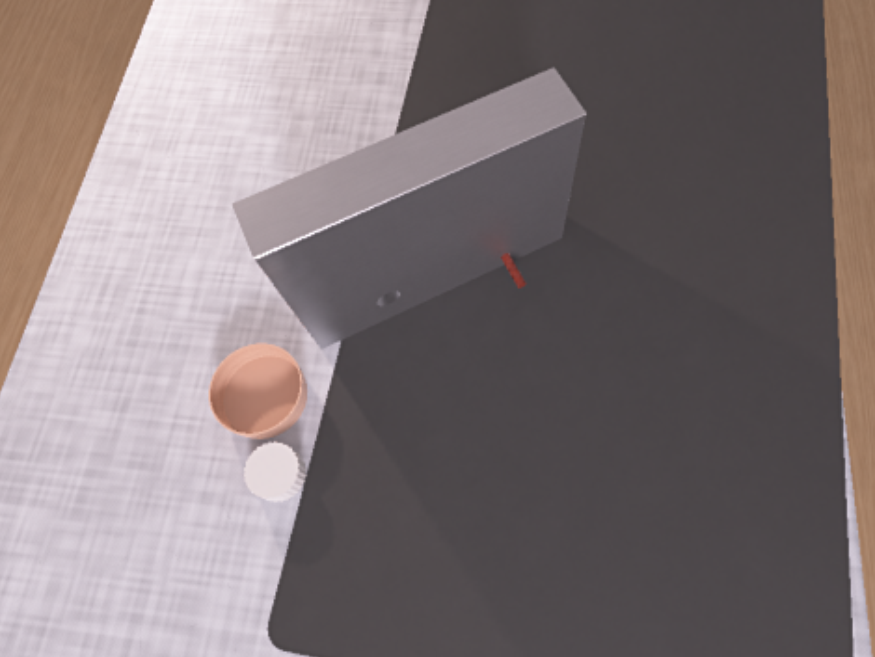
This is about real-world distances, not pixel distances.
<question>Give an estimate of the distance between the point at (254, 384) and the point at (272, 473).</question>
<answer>About 7 centimetres</answer>
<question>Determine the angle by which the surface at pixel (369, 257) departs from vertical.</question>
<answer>About 0°</answer>
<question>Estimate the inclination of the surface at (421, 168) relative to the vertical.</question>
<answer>About 90°</answer>
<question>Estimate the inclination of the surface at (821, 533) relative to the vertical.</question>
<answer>About 90°</answer>
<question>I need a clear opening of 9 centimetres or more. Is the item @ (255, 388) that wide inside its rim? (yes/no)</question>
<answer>No</answer>
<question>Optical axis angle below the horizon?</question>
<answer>About 69°</answer>
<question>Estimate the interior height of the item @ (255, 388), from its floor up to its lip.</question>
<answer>About 2 centimetres</answer>
